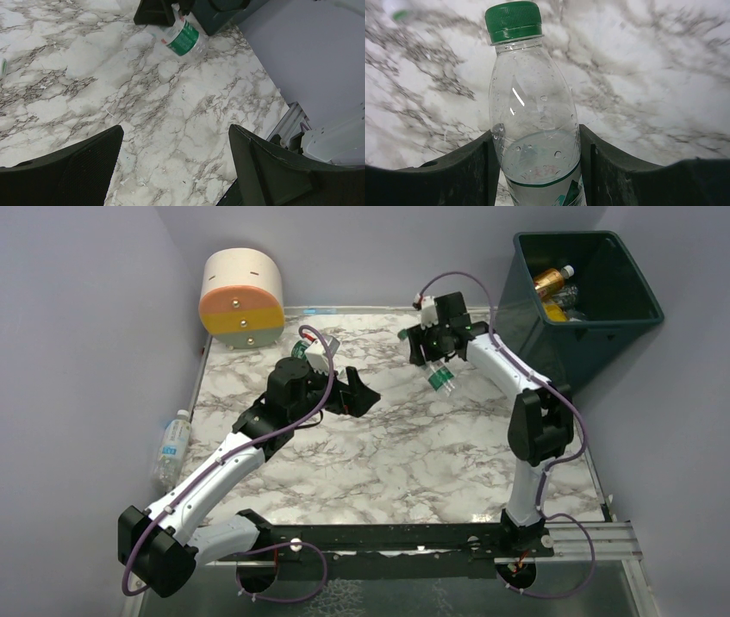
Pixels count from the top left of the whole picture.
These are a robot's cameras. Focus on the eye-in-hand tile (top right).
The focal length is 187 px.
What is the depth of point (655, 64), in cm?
24.9
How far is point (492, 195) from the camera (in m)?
0.108
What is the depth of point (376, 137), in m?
0.293
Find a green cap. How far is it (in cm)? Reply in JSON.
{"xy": [513, 19], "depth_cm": 10.4}
